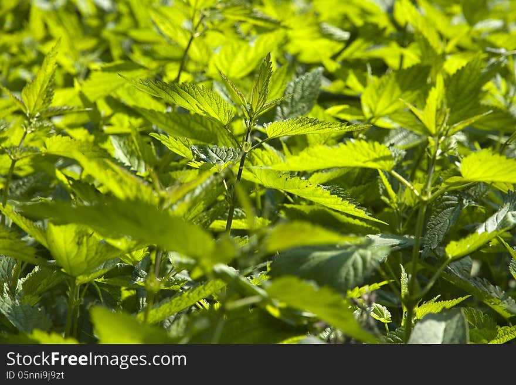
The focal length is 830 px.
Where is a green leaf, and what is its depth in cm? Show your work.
Pixel: (131, 224)
Edge pixels: (27, 205), (213, 242)
Size in pixels = √((213 − 27)² + (242 − 205)²) = 190 px
Real size ≈ 9.7 cm
Depth = focal length × real size / size in pixels = 830 × 9.7 / 190 = 42.4 cm
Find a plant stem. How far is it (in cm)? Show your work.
Pixel: (417, 245)
Edge pixels: (405, 341), (437, 139)
Size in pixels = √((437 − 405)² + (341 − 139)²) = 205 px
Real size ≈ 12.1 cm
Depth = focal length × real size / size in pixels = 830 × 12.1 / 205 = 49.0 cm
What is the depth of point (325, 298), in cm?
41.4
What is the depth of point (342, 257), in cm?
46.4
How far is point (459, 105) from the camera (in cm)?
63.1
